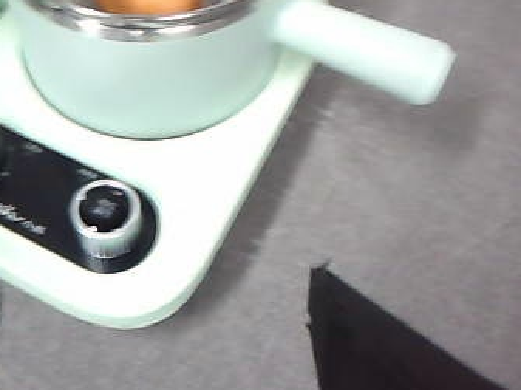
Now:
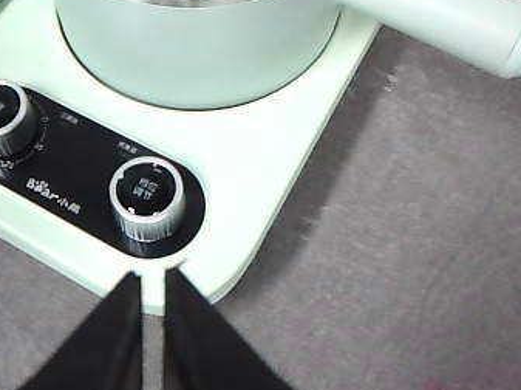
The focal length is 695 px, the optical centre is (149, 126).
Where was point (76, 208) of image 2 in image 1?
[40, 229]
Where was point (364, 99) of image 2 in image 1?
[302, 132]
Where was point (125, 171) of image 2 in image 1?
[87, 192]
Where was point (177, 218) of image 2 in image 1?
[134, 236]
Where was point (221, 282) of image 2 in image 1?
[175, 293]
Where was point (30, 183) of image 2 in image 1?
out of view
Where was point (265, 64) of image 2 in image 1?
[211, 95]
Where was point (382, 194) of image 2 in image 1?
[321, 216]
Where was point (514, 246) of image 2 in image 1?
[438, 261]
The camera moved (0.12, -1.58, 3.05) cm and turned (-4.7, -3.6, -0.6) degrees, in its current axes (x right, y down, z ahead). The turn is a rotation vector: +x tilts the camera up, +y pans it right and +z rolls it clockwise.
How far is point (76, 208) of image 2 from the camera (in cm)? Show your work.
Match in image 1: (40, 229)
Lens distortion: small
With the camera's turn undone = (40, 229) rotated by (4.7, 3.6, 0.6) degrees = (84, 170)
Parallax in y = 170 - 208 = -38 px
Pixels from centre = 170 - 126 = 44 px
Depth = (focal length * move down - pixels from centre * move ahead) / parallax = (695 * (-1.58) - 44 * 3.05) / (-38) = (-1098.1 - 134.2) / (-38) = -1232.3 / (-38) = 32.4 cm
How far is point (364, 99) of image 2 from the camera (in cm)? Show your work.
Match in image 1: (302, 132)
Lens distortion: small
With the camera's turn undone = (302, 132) rotated by (4.7, 3.6, 0.6) degrees = (349, 76)
Parallax in y = 76 - 99 = -23 px
Pixels from centre = 76 - 126 = -50 px
Depth = (focal length * move down - pixels from centre * move ahead) / parallax = (695 * (-1.58) - (-50) * 3.05) / (-23) = (-1098.1 - (-152.5)) / (-23) = -945.6 / (-23) = 41.1 cm
